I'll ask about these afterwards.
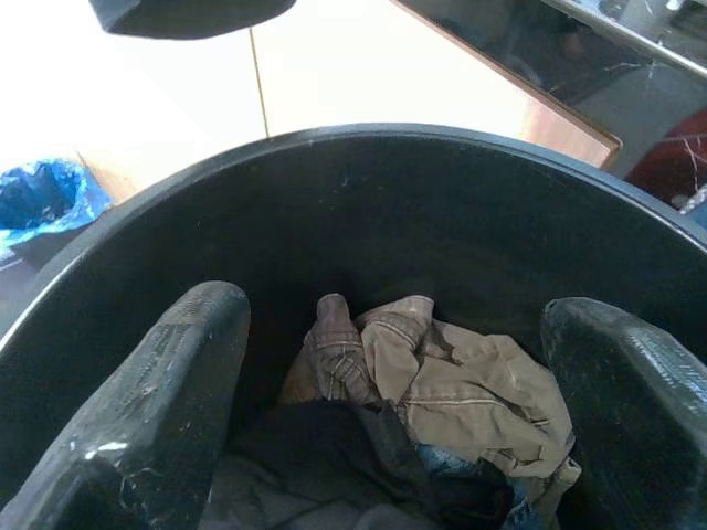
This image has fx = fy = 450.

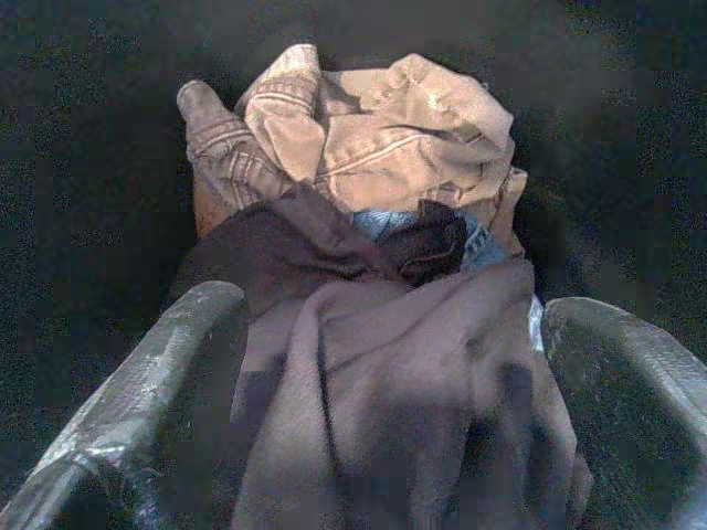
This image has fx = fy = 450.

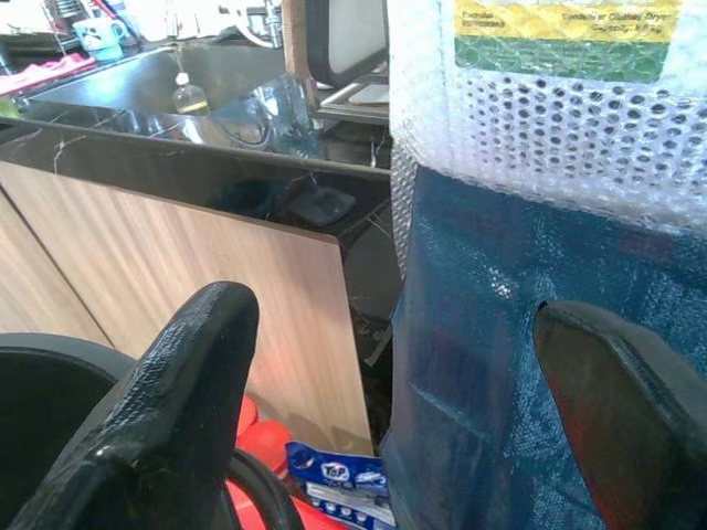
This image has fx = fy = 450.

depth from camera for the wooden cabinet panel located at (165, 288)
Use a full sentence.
The depth of the wooden cabinet panel located at (165, 288) is 81.3 cm.
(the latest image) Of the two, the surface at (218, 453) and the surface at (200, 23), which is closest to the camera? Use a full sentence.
Weighing the surface at (218, 453) against the surface at (200, 23) for camera distance, the nearer is the surface at (218, 453).
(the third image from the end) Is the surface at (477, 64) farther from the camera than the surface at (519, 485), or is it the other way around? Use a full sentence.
Given the surface at (477, 64) and the surface at (519, 485), the farther one from the lens is the surface at (477, 64).
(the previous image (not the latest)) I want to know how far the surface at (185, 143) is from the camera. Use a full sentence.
Measured from the camera, the surface at (185, 143) is 22.1 cm away.
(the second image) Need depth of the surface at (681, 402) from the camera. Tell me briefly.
The surface at (681, 402) is at a depth of 6.2 cm.
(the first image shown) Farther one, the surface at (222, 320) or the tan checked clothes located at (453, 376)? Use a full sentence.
Of the surface at (222, 320) and the tan checked clothes located at (453, 376), the camera is farther from the tan checked clothes located at (453, 376).
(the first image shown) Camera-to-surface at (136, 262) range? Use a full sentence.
Along the camera's viewing axis, the surface at (136, 262) is 19.2 cm out.
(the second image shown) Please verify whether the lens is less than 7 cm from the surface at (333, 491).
No
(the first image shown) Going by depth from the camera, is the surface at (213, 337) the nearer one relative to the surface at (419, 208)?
Yes
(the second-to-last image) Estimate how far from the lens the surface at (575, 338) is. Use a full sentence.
From where the picture was taken, the surface at (575, 338) is about 9.0 cm away.
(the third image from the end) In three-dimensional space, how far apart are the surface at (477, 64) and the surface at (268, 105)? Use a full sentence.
The straight-line distance between the surface at (477, 64) and the surface at (268, 105) is 72.7 cm.
